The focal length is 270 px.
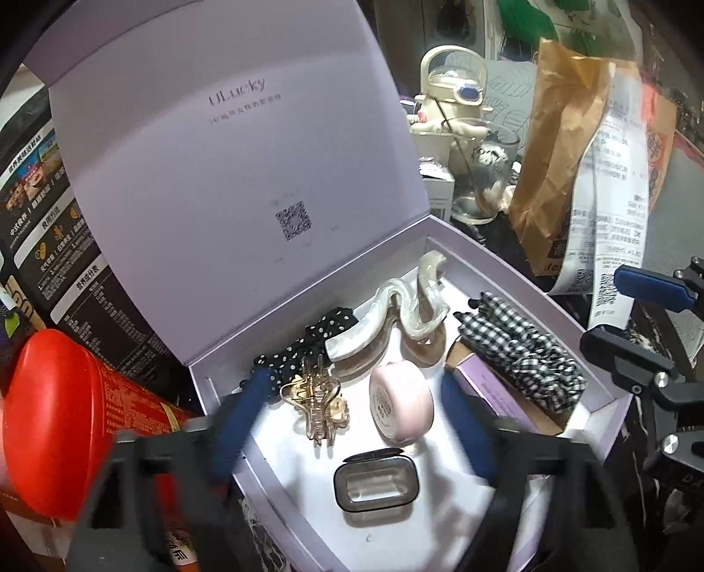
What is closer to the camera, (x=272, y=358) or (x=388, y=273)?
(x=272, y=358)

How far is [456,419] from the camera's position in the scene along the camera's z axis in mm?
91

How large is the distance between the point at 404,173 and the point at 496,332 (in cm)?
13.1

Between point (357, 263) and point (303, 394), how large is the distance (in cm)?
9.9

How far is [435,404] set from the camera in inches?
6.96

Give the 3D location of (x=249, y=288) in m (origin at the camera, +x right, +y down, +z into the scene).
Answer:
(-0.063, -0.006, 0.160)

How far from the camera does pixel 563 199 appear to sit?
160 millimetres

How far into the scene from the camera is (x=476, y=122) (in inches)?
10.32

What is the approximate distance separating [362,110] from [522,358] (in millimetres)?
184

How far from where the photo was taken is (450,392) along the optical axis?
0.330 feet

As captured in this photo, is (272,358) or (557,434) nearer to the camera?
(557,434)

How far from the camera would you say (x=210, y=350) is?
0.523 ft

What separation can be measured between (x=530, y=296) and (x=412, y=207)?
0.12 meters

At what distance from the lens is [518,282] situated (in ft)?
0.56

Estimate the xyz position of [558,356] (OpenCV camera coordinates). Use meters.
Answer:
(0.117, 0.033, 0.117)

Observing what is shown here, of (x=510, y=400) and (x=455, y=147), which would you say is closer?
(x=510, y=400)

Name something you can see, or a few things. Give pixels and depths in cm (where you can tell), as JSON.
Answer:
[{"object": "dark-rimmed clear case", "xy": [374, 484]}, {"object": "polka-dot scrunchie", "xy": [304, 348], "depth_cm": 19.1}, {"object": "pink round case", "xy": [403, 405], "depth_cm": 12.9}, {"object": "black printed carton", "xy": [53, 211]}, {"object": "gingham scrunchie", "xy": [524, 352], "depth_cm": 12.6}, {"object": "lilac gift box", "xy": [519, 277], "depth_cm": 16.9}]

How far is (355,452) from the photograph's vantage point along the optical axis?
6.42 inches
